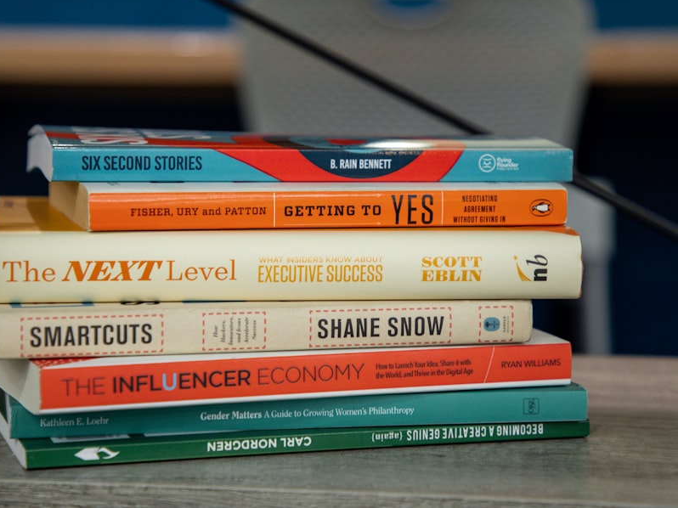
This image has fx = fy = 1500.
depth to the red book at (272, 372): 0.580 metres
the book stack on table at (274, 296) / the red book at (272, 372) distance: 0.030 metres
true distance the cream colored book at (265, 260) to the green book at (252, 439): 0.070 metres
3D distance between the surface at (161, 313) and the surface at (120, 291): 0.019 metres
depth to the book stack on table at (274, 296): 0.586 metres
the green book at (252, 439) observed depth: 0.584 metres
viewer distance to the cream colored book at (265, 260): 0.585 metres
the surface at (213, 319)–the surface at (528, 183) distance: 0.145 metres
